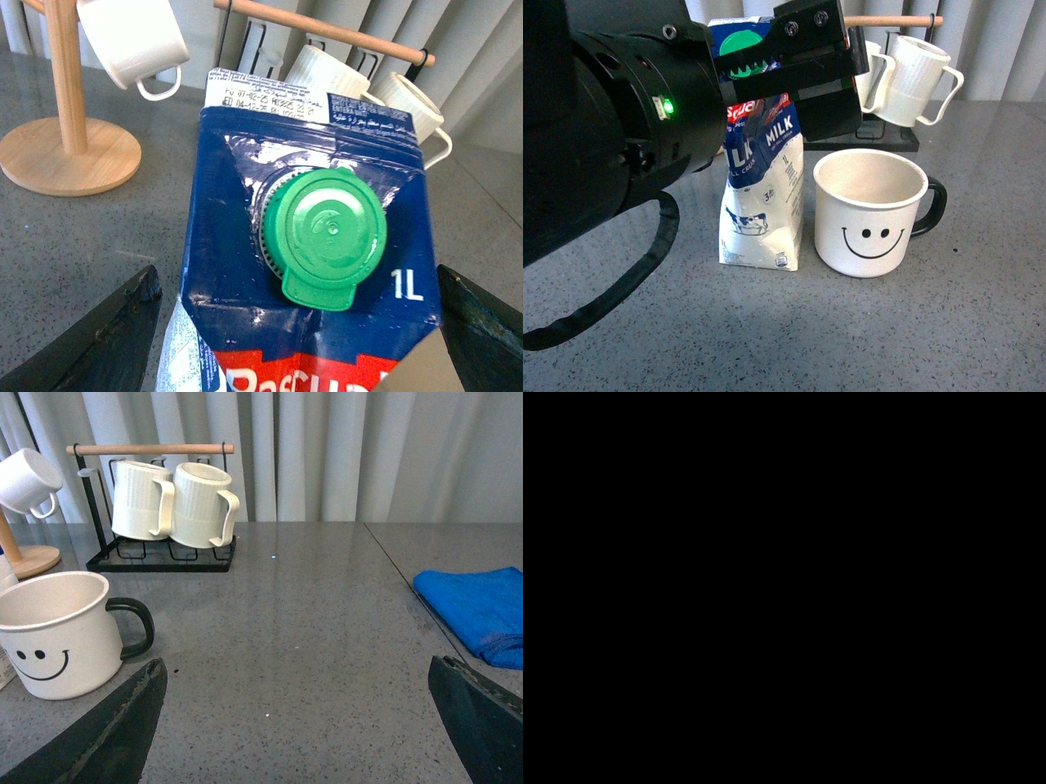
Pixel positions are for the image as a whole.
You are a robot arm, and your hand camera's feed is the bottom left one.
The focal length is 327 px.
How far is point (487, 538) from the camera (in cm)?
63.2
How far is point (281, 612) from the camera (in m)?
0.409
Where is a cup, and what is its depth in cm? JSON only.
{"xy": [56, 632], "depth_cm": 24.8}
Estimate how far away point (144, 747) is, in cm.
8.5
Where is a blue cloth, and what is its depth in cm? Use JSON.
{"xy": [481, 608], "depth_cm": 37.7}
